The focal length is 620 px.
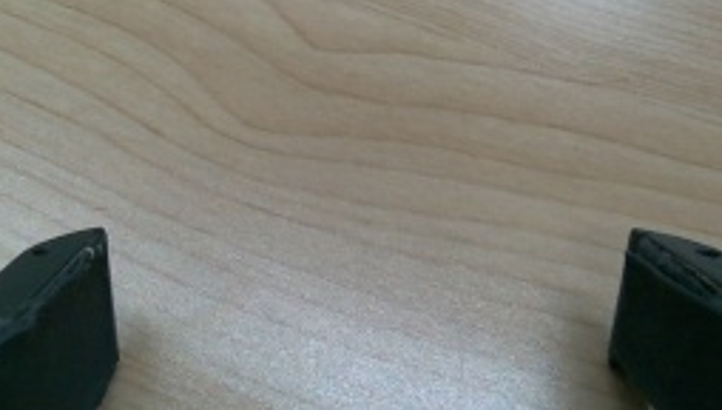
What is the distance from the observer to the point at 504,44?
0.140m

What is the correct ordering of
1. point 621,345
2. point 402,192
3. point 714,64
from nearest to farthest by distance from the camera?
point 621,345 < point 402,192 < point 714,64

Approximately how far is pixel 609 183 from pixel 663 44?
0.042 metres

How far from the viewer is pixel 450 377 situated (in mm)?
103

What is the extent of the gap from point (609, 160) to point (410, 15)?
0.054 metres

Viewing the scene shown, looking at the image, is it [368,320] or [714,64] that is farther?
[714,64]

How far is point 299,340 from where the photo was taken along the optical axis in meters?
0.104

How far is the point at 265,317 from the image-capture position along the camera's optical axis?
105mm

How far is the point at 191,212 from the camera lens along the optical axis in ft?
0.374

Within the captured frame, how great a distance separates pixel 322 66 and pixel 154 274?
57 millimetres

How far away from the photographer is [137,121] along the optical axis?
12.3 centimetres

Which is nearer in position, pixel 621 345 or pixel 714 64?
pixel 621 345

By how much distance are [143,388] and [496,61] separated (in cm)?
9.8

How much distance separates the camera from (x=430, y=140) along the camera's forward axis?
0.126 metres

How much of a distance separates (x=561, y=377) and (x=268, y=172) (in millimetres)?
64

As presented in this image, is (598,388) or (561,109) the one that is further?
(561,109)

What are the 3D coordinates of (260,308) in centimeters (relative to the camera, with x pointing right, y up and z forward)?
(-1.8, -1.8, 10.6)

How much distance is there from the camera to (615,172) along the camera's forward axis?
12.5cm

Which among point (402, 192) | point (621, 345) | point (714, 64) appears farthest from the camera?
point (714, 64)

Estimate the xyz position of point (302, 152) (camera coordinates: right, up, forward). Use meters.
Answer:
(-0.012, 0.010, 0.123)

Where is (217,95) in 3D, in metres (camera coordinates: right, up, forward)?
(-0.030, 0.023, 0.128)

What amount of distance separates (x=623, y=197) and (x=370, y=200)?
4.8 centimetres

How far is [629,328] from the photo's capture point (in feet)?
0.288
